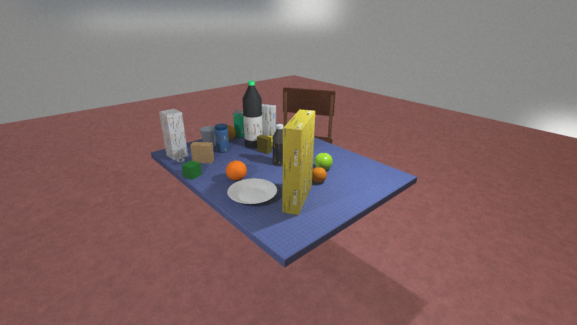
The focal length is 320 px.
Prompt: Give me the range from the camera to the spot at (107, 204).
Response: 259 cm

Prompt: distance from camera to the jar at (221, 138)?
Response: 147 cm

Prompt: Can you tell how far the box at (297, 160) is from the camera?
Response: 98 cm

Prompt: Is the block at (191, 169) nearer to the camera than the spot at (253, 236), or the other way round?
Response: The spot at (253, 236)

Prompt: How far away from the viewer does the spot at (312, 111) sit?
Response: 109 cm

